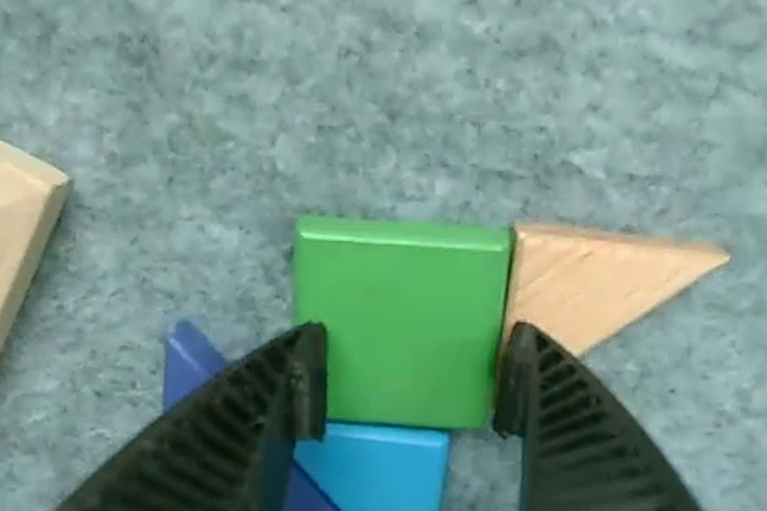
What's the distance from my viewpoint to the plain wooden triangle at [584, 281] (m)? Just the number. 0.120
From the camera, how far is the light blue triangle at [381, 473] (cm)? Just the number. 12.8
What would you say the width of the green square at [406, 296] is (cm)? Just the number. 3.4
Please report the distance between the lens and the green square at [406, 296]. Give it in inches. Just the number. 4.7
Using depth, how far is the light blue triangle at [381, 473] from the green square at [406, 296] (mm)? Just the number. 34
